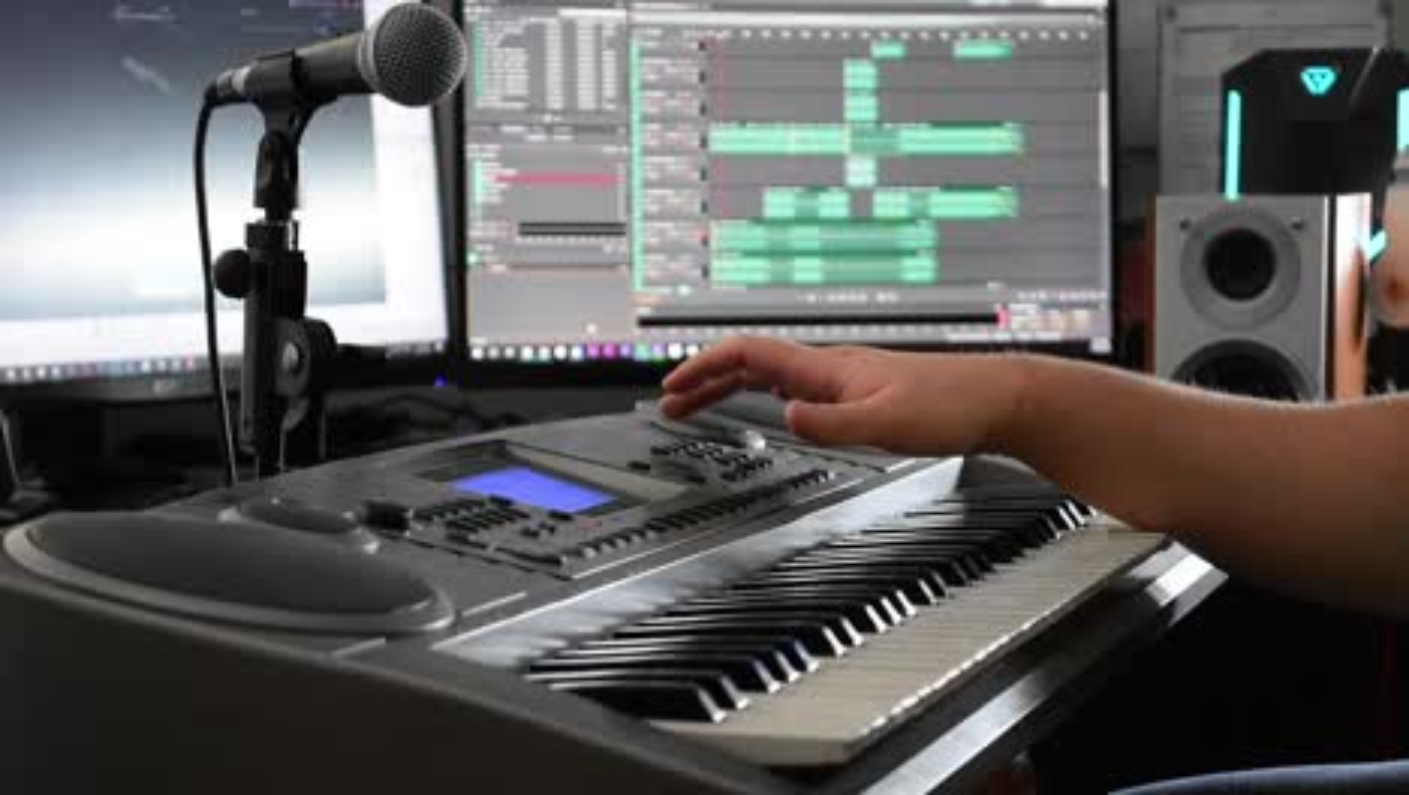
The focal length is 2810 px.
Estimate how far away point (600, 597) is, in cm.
135.9
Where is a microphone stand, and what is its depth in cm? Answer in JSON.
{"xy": [278, 302], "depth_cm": 158.1}
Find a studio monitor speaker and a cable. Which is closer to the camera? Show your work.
Studio monitor speaker: at (1262, 293), depth ≈ 219.7 cm
Cable: at (212, 302), depth ≈ 174.6 cm
Comparison: 174.6 < 219.7
Closer: cable
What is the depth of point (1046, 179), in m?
2.35
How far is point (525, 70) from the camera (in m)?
2.26
